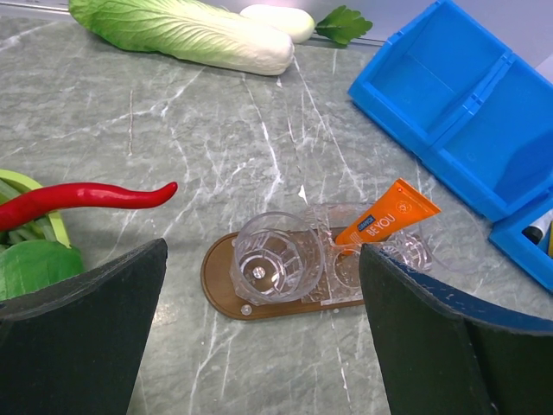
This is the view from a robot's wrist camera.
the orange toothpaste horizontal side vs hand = Right.
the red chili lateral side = Left.
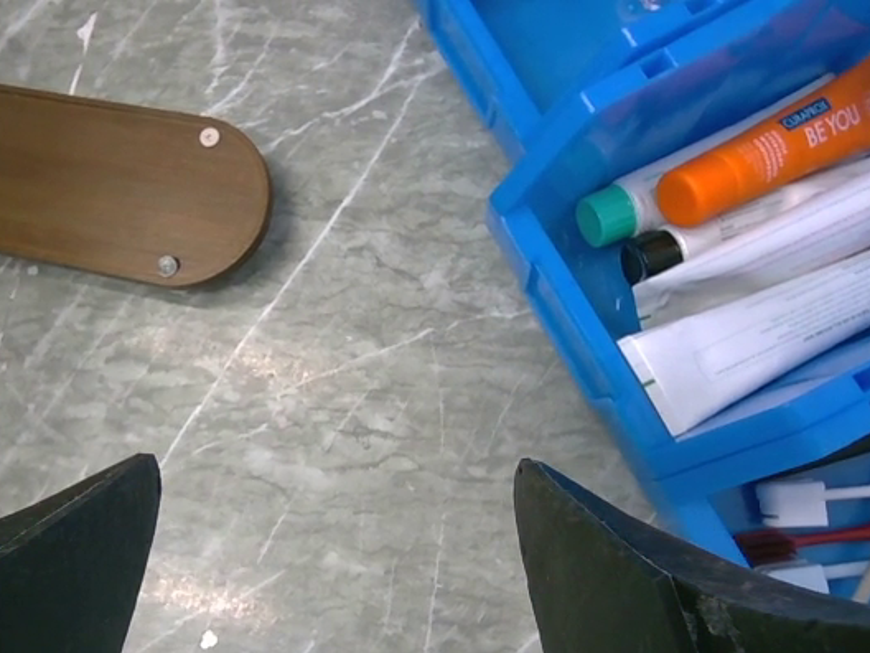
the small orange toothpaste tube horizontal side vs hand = Right.
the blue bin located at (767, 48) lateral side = Right.
